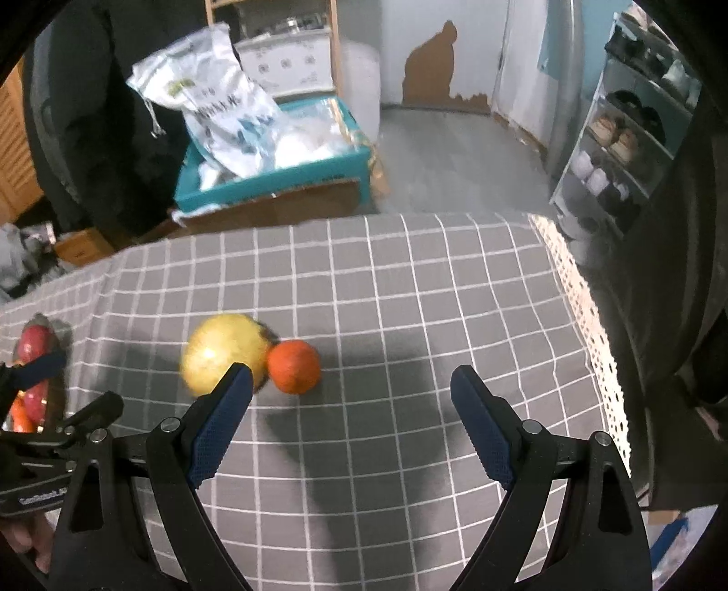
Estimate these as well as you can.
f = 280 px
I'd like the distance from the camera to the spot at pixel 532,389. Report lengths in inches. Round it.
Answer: 8 inches
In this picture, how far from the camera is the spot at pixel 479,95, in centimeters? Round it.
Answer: 123 centimeters
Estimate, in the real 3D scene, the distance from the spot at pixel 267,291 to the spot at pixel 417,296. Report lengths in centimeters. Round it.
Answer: 15 centimeters
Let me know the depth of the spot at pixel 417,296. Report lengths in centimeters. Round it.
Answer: 27 centimeters
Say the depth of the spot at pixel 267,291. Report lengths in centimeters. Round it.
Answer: 28 centimeters
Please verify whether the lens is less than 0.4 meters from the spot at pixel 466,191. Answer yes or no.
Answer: no
